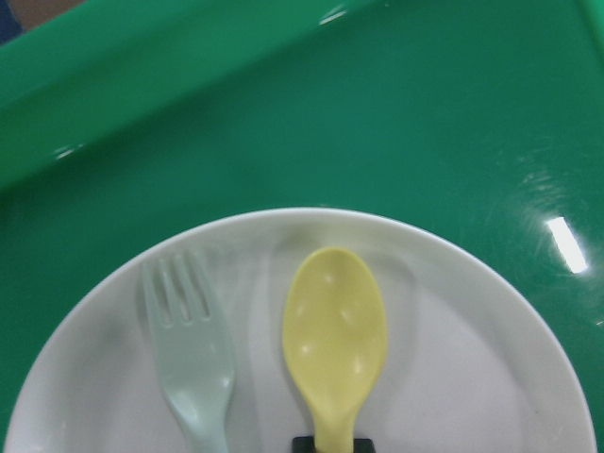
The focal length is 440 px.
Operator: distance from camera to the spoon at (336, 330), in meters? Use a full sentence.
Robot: The spoon at (336, 330) has a depth from the camera of 0.147 meters.
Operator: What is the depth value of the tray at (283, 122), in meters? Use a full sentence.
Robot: Measured from the camera, the tray at (283, 122) is 0.158 meters away.
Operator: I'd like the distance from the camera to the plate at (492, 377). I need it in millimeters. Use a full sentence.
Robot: The plate at (492, 377) appears at a camera distance of 152 millimeters.
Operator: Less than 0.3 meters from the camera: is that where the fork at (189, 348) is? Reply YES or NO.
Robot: YES
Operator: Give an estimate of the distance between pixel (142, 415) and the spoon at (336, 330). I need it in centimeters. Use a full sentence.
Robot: The 3D distance between pixel (142, 415) and the spoon at (336, 330) comes to 7.7 centimeters.
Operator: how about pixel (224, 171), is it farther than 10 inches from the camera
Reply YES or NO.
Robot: NO
